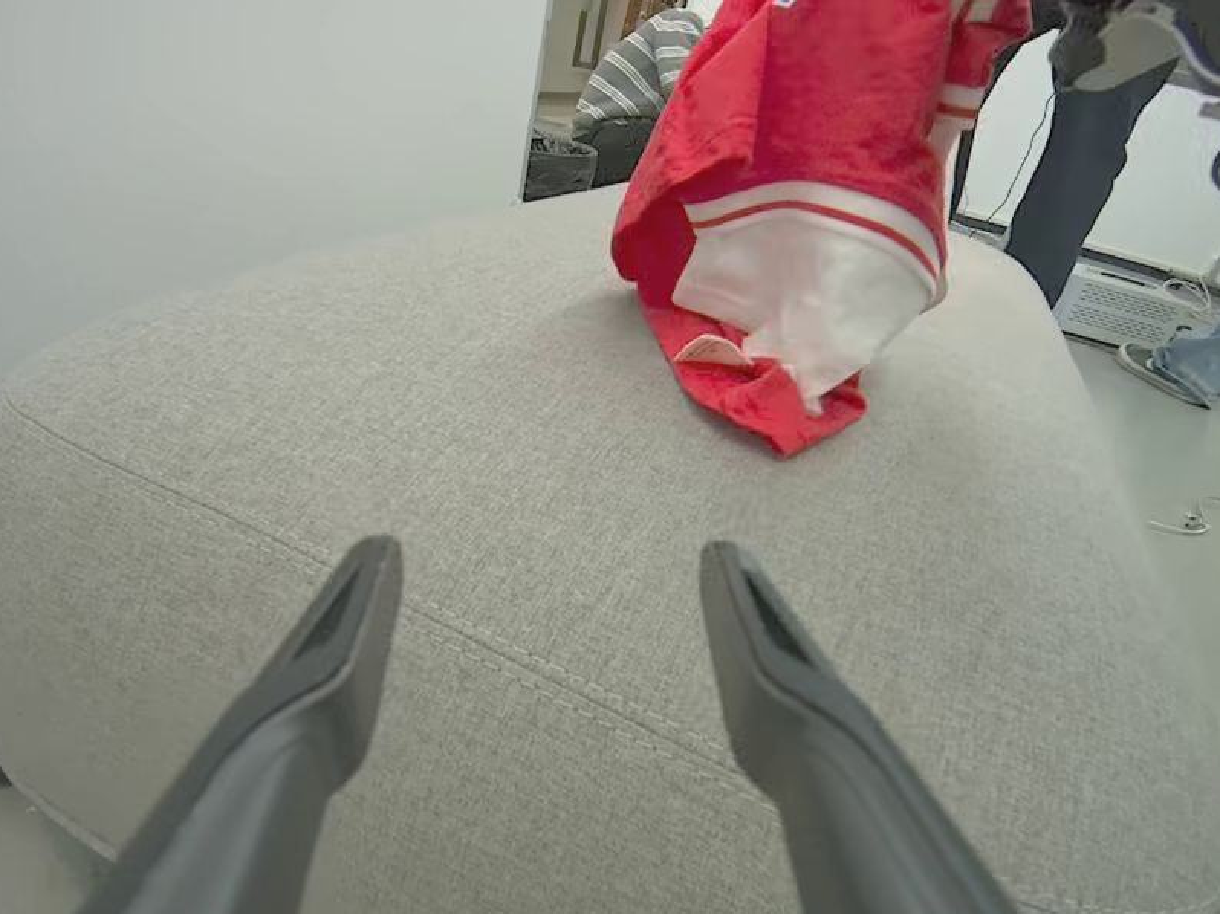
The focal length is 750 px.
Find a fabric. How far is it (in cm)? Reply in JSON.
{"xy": [775, 246], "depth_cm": 31.1}
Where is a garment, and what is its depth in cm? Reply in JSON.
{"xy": [1210, 361], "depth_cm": 167.8}
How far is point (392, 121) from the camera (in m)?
0.88
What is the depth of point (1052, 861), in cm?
19.6
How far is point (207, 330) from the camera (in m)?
0.34
